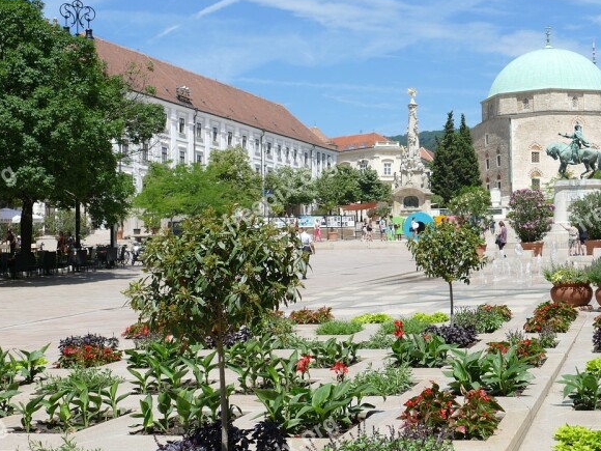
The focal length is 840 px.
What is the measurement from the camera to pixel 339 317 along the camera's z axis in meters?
17.2

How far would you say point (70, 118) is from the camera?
2868cm

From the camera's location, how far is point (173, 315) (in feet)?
17.4

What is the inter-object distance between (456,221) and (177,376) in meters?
6.84

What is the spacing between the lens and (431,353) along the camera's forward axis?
10646 millimetres

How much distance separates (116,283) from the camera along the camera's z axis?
3043 centimetres

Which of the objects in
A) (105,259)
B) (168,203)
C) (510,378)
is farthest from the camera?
(168,203)

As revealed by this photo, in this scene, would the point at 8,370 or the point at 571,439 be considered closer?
the point at 571,439

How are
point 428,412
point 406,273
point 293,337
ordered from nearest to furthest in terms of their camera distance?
1. point 428,412
2. point 293,337
3. point 406,273

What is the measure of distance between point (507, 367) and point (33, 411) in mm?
4614

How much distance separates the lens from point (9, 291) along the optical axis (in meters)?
27.1

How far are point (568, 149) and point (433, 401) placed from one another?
5025 cm

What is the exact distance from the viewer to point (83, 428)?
25.6ft

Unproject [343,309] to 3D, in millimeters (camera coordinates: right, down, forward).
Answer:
(965, 1883, 18918)

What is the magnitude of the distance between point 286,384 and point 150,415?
190cm

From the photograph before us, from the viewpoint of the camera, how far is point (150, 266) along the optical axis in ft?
17.8

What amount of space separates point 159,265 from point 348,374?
5.11 meters

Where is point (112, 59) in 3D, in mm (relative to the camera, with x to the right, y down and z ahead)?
(-17395, -15334, 78396)

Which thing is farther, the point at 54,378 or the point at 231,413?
the point at 54,378

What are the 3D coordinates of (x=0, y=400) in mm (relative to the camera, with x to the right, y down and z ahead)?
(-2955, 1726, 8339)

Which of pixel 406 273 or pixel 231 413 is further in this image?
pixel 406 273

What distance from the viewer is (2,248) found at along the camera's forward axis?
52.4m

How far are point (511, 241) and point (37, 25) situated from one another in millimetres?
34793
